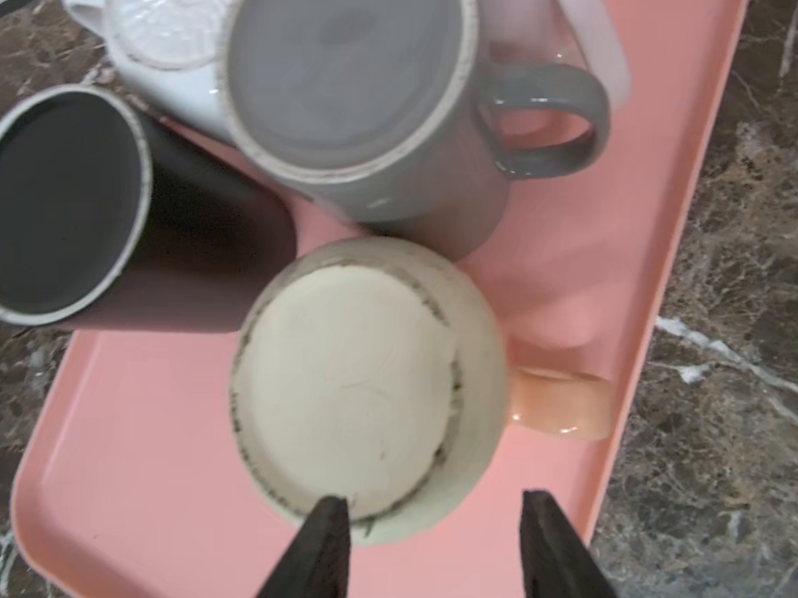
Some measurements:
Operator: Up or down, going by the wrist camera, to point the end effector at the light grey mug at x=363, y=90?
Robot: up
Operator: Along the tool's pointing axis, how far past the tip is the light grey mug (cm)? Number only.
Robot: 6.4
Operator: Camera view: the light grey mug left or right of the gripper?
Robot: left
